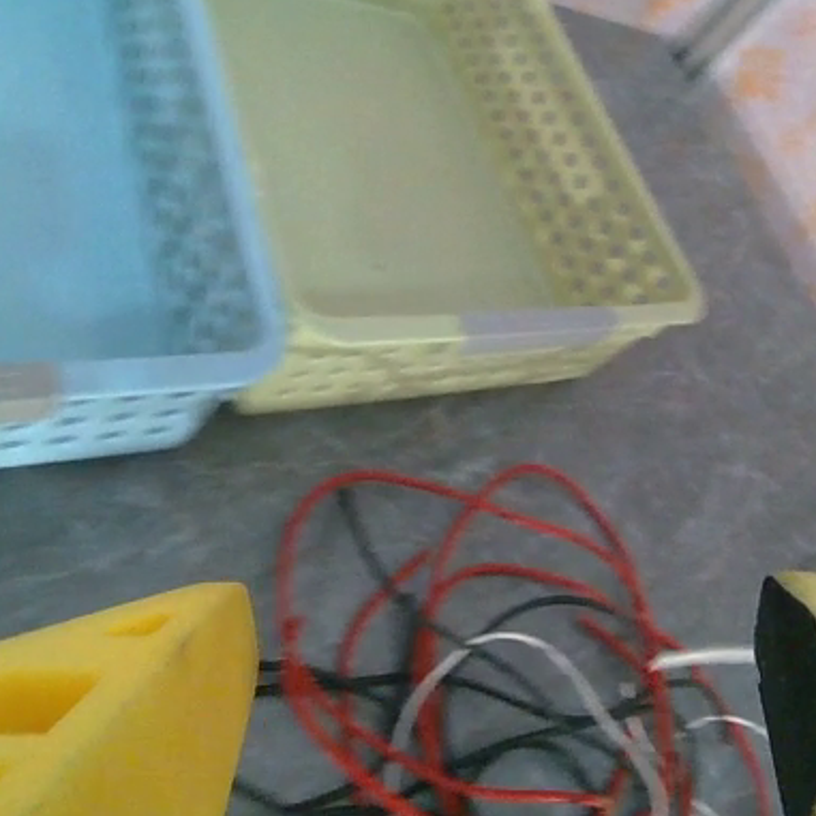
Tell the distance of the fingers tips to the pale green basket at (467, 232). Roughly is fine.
37 centimeters

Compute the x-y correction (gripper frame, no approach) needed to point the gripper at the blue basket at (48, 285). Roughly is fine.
left 17 centimeters, then down 6 centimeters

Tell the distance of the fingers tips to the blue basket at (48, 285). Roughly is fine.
28 centimeters

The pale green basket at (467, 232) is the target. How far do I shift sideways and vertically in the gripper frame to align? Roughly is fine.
left 2 centimeters, then down 9 centimeters

